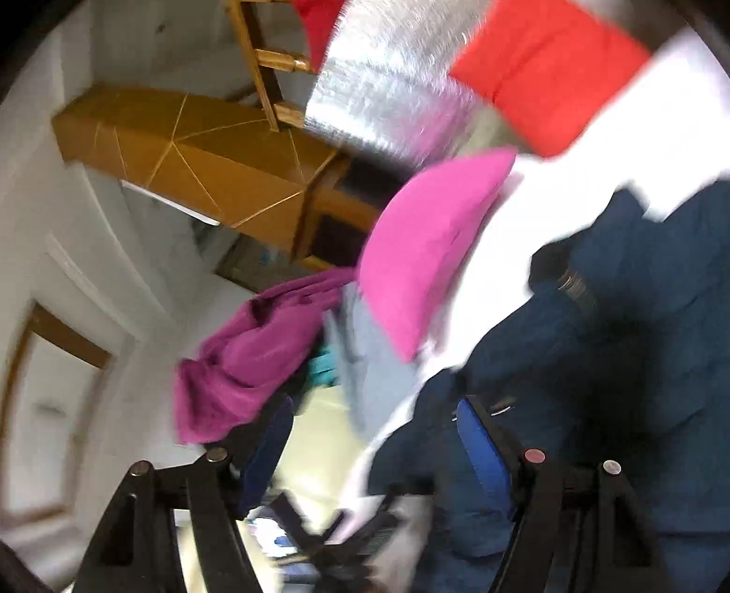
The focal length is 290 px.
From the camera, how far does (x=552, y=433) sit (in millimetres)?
203

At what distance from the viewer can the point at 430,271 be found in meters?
0.47

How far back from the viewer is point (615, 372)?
0.561 feet

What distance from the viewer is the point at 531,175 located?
46.6 centimetres

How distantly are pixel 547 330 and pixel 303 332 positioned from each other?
2.189 feet

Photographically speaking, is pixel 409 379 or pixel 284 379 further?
pixel 284 379

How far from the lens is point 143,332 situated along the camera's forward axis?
304.6cm

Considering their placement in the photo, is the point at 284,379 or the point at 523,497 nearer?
the point at 523,497

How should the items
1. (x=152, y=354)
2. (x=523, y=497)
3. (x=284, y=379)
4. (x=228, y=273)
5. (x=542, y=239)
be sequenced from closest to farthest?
(x=523, y=497) < (x=542, y=239) < (x=284, y=379) < (x=152, y=354) < (x=228, y=273)

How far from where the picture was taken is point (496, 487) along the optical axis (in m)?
0.07

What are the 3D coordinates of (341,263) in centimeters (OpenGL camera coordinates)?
(-8.6, 12.4, -106.0)

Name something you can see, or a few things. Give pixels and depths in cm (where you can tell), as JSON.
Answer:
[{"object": "bed you find wooden furniture", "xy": [203, 163], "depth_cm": 86.0}, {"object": "white wall", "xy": [48, 130]}, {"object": "jacket fabric", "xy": [625, 341]}]

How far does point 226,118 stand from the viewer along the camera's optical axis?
0.94 m

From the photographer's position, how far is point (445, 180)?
18.97 inches

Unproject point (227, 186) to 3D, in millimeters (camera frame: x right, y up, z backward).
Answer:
(-501, 412, -917)

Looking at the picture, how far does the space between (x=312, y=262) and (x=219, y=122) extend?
2.416 feet

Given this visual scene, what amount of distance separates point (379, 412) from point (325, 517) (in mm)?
345

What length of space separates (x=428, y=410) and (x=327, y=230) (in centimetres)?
71.9
